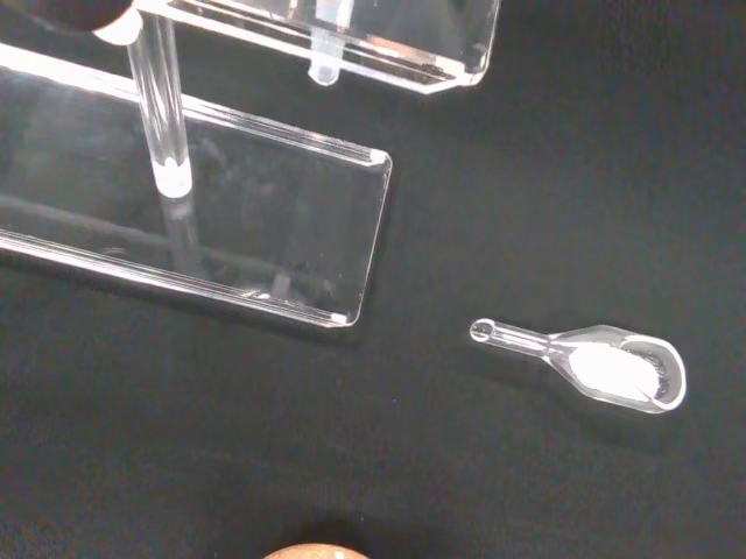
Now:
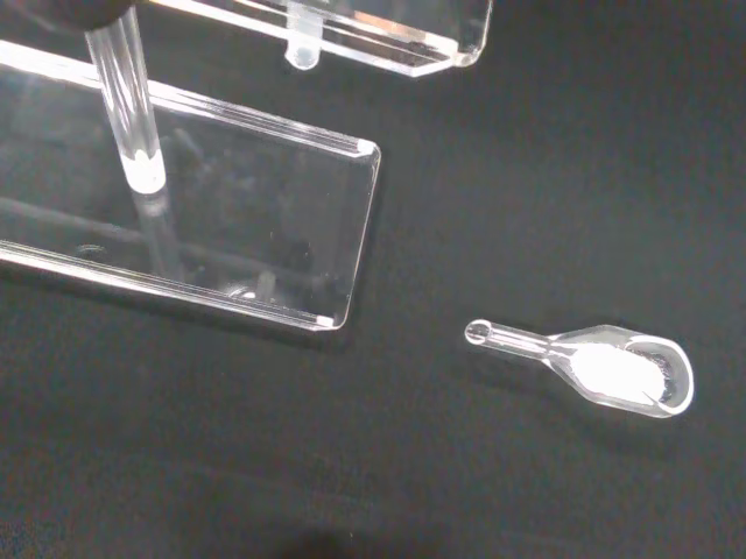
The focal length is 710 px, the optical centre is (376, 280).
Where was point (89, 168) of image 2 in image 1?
[120, 173]
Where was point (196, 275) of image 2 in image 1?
[217, 273]
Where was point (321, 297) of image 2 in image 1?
[334, 296]
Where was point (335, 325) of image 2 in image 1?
[348, 322]
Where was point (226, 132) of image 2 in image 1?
[248, 141]
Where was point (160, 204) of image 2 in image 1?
[185, 208]
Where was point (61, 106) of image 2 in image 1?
[95, 116]
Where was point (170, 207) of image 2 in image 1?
[194, 211]
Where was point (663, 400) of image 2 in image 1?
[657, 396]
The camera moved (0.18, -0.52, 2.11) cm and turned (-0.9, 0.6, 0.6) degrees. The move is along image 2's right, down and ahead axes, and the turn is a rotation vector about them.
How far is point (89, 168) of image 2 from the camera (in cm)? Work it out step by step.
In image 1: (120, 173)
Lens distortion: small
With the camera's turn undone = (120, 173) rotated by (0.9, -0.6, -0.6) degrees = (110, 164)
Parallax in x = 110 - 89 = 21 px
Pixels from centre = 110 - 376 = -266 px
Depth = (focal length × move right - pixels from centre × move ahead) / parallax = (710 × 0.18 - (-266) × 2.11) / 21 = (127.8 - (-561.26)) / 21 = 689.06 / 21 = 32.8 cm
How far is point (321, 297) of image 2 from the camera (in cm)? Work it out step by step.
In image 1: (334, 296)
Lens distortion: small
With the camera's turn undone = (334, 296) rotated by (0.9, -0.6, -0.6) degrees = (327, 285)
Parallax in y = 285 - 297 = -12 px
Pixels from centre = 285 - 280 = 5 px
Depth = (focal length × move down - pixels from centre × move ahead) / parallax = (710 × (-0.52) - 5 × 2.11) / (-12) = (-369.2 - 10.55) / (-12) = -379.75 / (-12) = 31.6 cm
